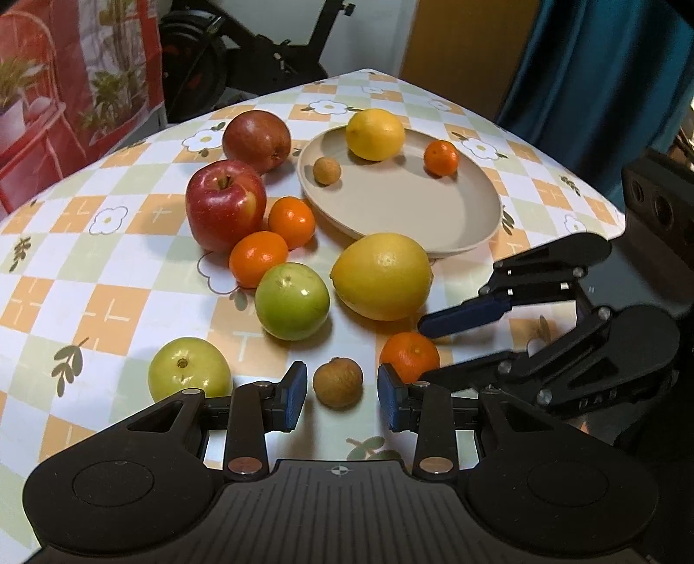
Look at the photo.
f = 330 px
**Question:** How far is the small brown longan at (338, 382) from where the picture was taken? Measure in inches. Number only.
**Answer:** 6.6

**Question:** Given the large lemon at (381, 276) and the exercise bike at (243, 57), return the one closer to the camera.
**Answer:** large lemon

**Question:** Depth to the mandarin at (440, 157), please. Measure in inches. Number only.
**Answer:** 11.8

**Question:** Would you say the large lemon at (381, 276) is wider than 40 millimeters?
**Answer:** yes

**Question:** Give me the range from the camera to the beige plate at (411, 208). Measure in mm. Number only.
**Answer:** 287

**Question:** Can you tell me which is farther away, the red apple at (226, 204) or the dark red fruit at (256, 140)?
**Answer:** dark red fruit

